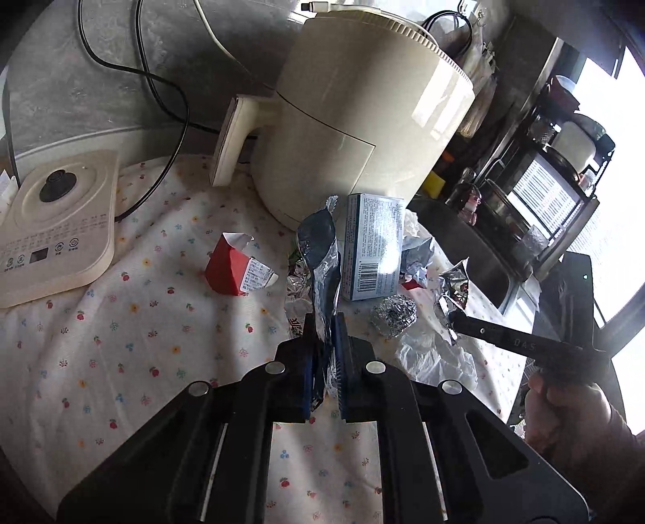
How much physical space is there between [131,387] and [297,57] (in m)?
0.33

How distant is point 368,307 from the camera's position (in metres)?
0.26

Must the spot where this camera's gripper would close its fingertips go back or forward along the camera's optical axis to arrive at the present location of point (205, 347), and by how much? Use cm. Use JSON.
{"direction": "forward", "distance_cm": 3.5}

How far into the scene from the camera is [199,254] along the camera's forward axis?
0.22m

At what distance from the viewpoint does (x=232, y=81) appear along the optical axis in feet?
0.94

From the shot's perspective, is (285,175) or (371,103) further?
(285,175)

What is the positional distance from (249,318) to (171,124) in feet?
1.01

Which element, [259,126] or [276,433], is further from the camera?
[259,126]

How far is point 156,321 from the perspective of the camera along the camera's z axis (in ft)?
0.52

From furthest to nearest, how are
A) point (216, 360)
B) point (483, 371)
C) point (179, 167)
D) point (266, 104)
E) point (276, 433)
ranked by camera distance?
point (179, 167), point (483, 371), point (266, 104), point (216, 360), point (276, 433)

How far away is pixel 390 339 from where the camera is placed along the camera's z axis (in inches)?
9.43

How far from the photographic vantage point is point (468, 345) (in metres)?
0.27

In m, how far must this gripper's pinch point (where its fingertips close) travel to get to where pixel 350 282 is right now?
0.11

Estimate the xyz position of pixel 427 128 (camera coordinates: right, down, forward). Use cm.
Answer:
(10.6, -13.1, 20.9)

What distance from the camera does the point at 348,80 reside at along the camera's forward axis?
17.2 centimetres

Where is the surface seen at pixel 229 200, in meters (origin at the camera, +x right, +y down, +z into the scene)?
(-0.110, -0.068, 0.275)

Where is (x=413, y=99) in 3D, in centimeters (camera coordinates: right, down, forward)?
(8.2, -14.2, 17.8)

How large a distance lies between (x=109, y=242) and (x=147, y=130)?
0.700 feet

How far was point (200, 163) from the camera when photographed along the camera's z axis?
0.29 m

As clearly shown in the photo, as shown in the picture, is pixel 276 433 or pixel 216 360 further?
pixel 216 360

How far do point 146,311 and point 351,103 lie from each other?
24.2 cm

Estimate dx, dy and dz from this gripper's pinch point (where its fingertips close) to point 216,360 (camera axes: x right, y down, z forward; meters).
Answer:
(-0.079, 0.041, 0.031)

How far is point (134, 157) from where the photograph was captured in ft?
0.86

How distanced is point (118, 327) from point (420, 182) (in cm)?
36.1

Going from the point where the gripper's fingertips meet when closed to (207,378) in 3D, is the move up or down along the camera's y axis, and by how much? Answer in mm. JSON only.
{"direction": "down", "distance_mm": 52}

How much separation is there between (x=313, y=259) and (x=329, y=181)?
0.15 metres

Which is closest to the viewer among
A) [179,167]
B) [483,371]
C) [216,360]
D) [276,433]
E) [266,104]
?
[276,433]
